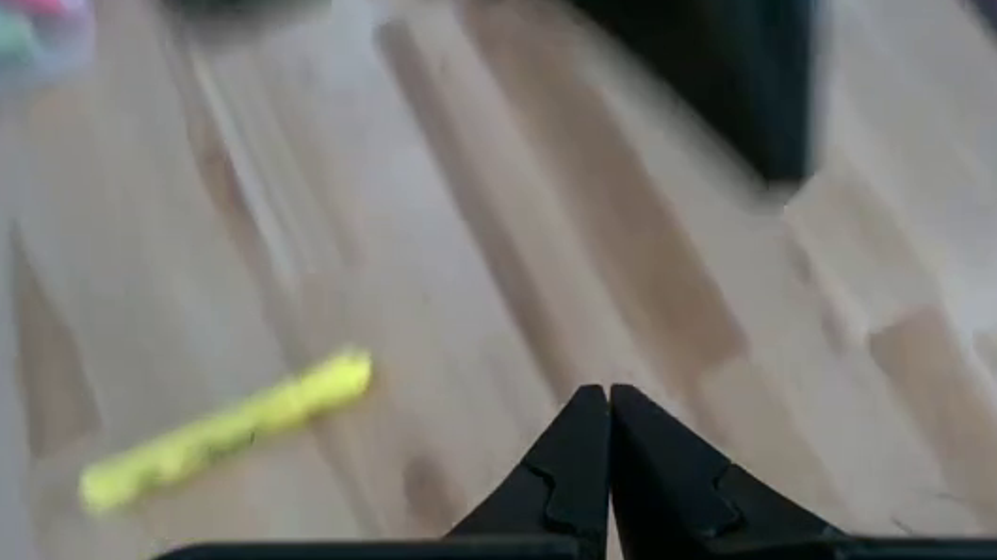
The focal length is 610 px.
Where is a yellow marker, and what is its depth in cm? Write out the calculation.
Pixel: (223, 432)
Opposite edges: (80, 498), (371, 366)
Apparent size = √((371 - 80)² + (498 - 366)²) = 320 px
True size ≈ 12.6 cm
Distance from the camera = focal length × true size / apparent size = 610 × 12.6 / 320 = 24.0 cm
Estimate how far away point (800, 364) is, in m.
0.264
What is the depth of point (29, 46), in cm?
29.9
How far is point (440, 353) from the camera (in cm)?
27.0
